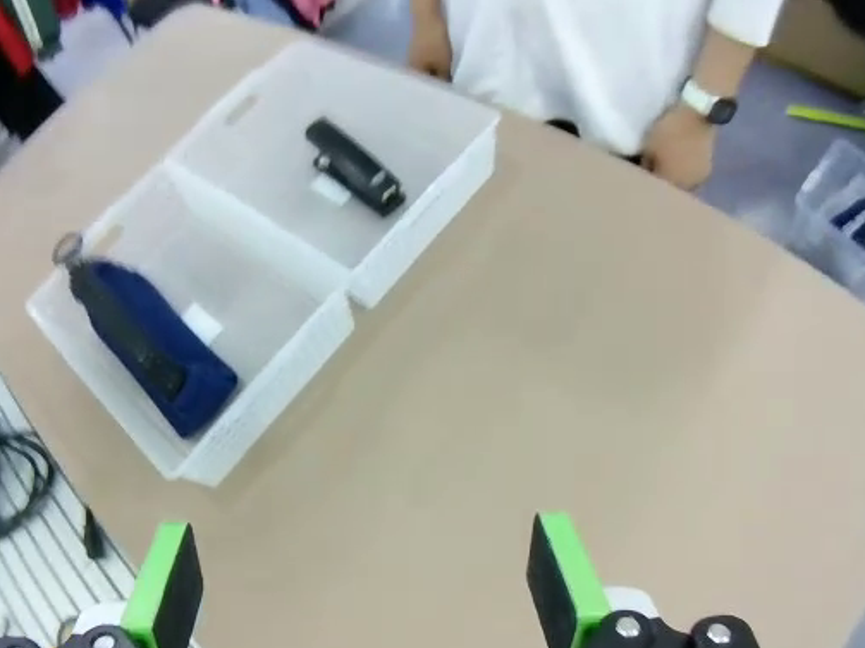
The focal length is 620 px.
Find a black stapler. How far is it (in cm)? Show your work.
Location: (355, 165)
Endpoints: (340, 182), (367, 151)
Size in the image = sqrt((367 - 340)^2 + (182 - 151)^2) = 41 px
True size: about 4.1 cm
Distance = focal length * true size / size in the image = 620 * 4.1 / 41 = 62.0 cm
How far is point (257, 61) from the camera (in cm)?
79.5
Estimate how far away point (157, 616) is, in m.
0.105
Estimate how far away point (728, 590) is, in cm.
38.1
